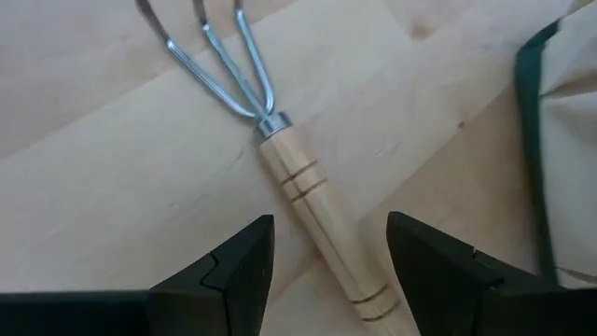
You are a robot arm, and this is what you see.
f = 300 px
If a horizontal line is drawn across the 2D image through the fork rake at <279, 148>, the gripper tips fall below it.
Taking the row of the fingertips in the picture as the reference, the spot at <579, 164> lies above it.
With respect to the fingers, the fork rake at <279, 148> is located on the left.
